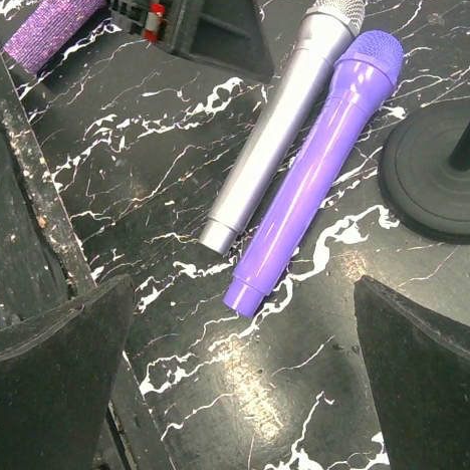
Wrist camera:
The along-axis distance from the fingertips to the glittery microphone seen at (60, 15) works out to 34.2 cm.
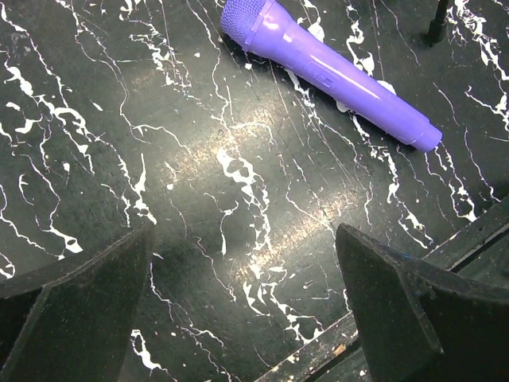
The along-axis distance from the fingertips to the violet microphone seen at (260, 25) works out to 18.9 cm.
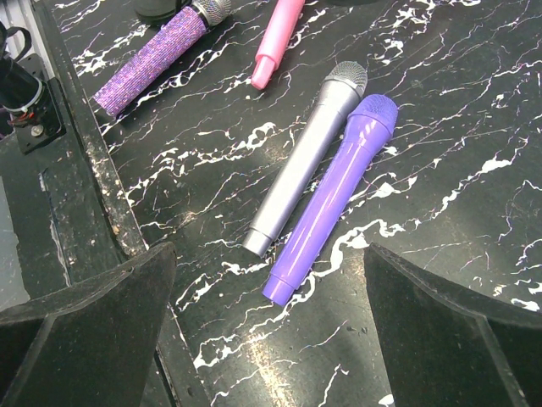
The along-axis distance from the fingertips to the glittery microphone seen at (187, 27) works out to 40.0 cm.
